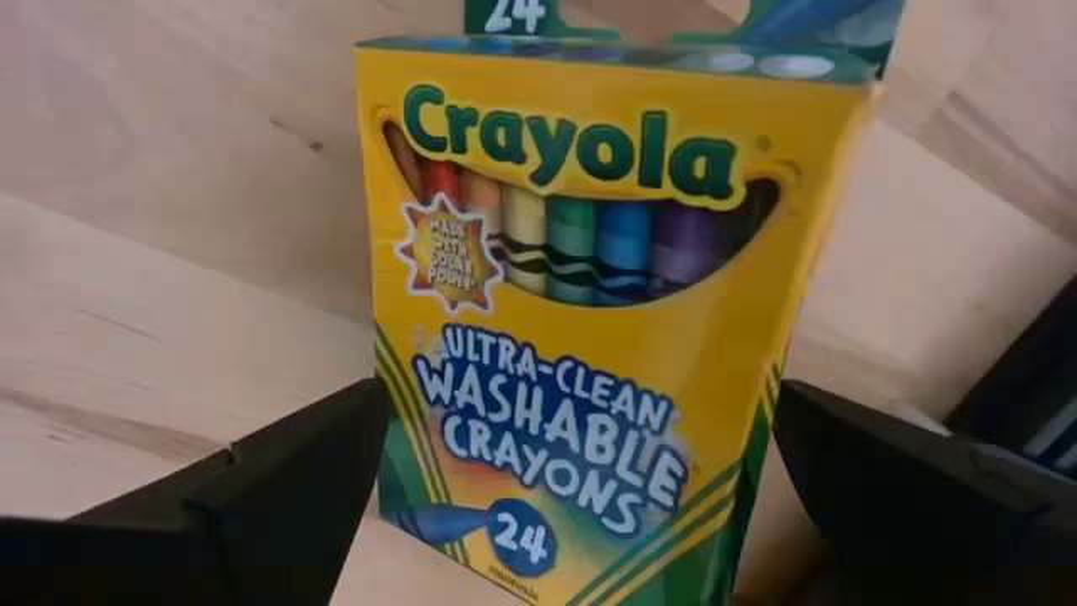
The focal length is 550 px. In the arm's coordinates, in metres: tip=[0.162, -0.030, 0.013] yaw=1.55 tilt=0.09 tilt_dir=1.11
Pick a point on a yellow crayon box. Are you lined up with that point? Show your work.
Yellow crayon box: at (589, 320)
Where the gripper would land: (587, 400)
Gap right in the picture ≈ -0.004 m
Gap up in the picture ≈ 0.025 m
Picture right, in the arm's axes = (cos(yaw), sin(yaw)) = (cos(1.55), sin(1.55)) = (0.021, 1.000)
Picture up, in the arm's axes = (-sin(yaw), cos(yaw)) = (-1.000, 0.021)
Move = gap right · picture right + gap up · picture up = -0.004 · (0.021, 1.000) + 0.025 · (-1.000, 0.021) = (-0.025, -0.003) m
New position = tip + move = (0.162, -0.030) + (-0.025, -0.003) = (0.137, -0.033) m
Distance to move = √((-0.025)² + (-0.003)²) = 0.025 m
Lined up (within 0.02 m)? 0.025 ≥ 0.02, so no
